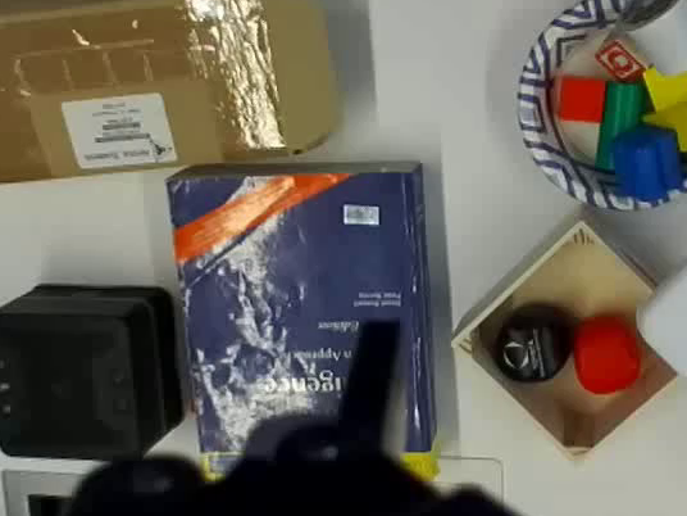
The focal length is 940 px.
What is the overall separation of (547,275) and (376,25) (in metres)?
0.225

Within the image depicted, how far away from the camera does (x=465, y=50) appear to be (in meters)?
0.676

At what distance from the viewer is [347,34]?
2.279ft

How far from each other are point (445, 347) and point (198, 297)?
0.634ft

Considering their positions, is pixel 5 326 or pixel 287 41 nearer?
pixel 287 41

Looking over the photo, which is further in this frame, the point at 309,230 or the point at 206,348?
the point at 206,348

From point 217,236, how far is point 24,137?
154 millimetres

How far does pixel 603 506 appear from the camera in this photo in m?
0.741

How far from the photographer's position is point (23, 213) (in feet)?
2.617

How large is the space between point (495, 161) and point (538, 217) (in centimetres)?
5.4

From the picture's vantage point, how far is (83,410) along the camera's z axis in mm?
747

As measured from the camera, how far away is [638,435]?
71.8cm

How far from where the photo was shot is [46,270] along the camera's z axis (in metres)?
0.807

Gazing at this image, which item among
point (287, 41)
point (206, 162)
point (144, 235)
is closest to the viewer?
point (287, 41)

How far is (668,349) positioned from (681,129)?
0.585ft

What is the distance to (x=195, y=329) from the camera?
743mm

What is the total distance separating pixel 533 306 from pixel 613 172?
0.120 meters

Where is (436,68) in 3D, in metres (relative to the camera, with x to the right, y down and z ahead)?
(0.069, -0.139, 0.685)

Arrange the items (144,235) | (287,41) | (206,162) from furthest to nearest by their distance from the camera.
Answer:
(144,235) > (206,162) > (287,41)

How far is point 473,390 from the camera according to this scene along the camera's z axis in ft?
2.438

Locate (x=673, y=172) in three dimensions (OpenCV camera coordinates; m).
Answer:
(0.231, -0.060, 0.635)

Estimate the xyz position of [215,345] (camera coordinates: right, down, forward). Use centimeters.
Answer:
(-9.5, 6.7, 74.2)
